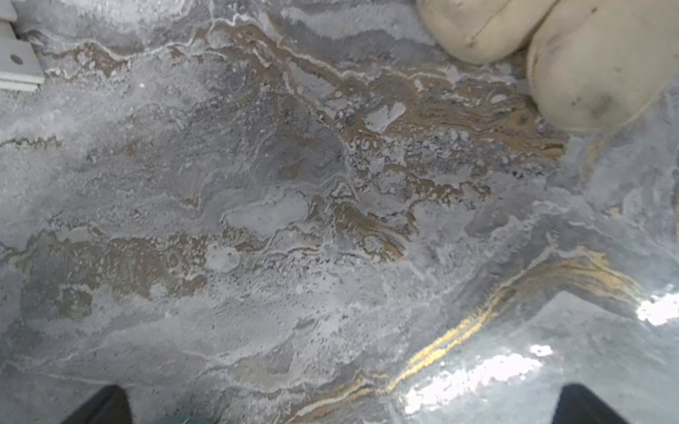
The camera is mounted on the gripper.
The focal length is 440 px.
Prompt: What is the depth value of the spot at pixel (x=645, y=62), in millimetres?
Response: 123

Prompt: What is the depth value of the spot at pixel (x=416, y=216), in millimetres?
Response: 170

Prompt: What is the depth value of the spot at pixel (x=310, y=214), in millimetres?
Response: 185

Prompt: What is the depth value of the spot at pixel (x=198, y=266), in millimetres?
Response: 206

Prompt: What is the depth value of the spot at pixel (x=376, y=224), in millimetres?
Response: 175

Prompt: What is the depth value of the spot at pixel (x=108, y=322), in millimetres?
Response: 228

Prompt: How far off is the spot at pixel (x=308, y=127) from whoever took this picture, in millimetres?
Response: 180

